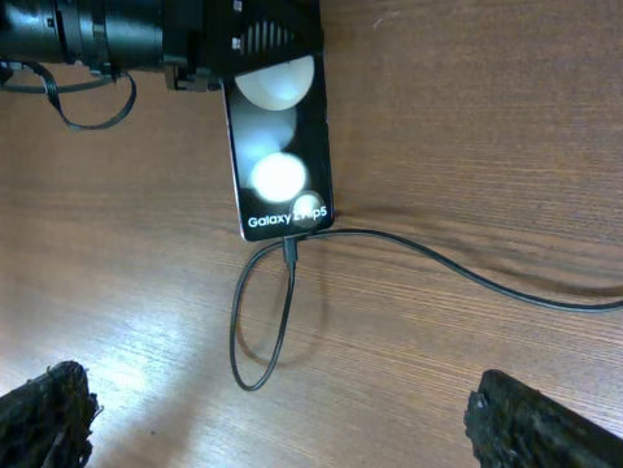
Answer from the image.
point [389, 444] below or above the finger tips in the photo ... below
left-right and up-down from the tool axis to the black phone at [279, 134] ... left by 0.006 m, up by 0.010 m
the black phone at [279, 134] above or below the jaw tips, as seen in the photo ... above
